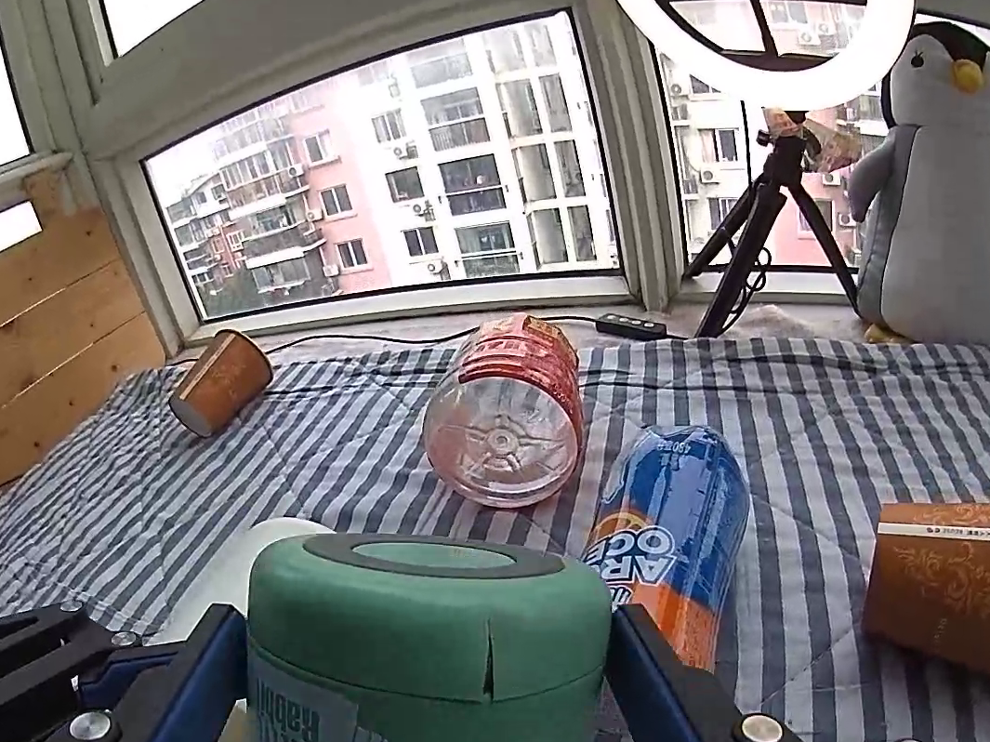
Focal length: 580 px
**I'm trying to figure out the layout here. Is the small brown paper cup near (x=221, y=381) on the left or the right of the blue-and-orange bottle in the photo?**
Left.

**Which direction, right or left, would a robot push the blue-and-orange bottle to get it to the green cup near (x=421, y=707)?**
Left.

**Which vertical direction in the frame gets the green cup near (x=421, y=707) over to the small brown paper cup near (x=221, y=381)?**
Up.

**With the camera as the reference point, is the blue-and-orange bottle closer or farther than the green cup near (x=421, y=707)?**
Farther.

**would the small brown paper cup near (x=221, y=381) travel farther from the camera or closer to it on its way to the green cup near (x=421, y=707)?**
Closer.

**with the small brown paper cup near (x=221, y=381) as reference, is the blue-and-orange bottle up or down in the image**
Down.

